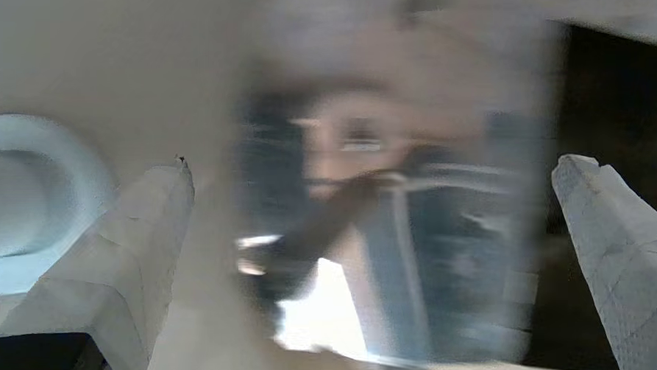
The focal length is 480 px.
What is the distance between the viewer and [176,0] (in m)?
0.189

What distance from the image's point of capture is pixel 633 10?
20.1cm

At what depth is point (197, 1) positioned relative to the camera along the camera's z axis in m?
0.189

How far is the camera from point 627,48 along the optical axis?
0.196 metres

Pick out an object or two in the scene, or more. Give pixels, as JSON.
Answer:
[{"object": "blurred lid", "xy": [398, 237]}]

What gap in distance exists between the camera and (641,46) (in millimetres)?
197
